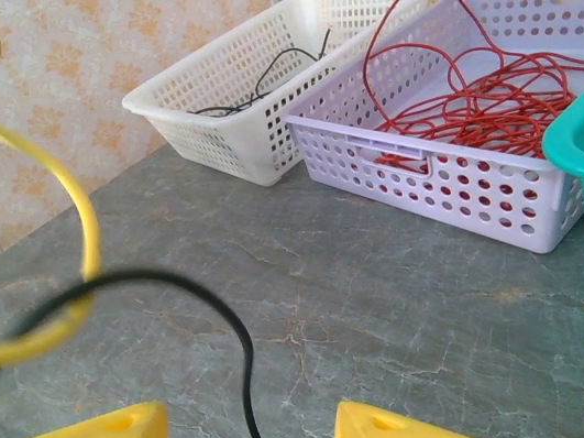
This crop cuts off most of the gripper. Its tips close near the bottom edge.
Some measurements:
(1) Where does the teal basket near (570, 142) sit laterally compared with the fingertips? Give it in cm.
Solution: Right: 16.2 centimeters
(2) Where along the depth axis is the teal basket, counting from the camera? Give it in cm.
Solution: Approximately 21.7 centimeters
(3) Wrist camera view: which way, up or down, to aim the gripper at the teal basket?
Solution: Up
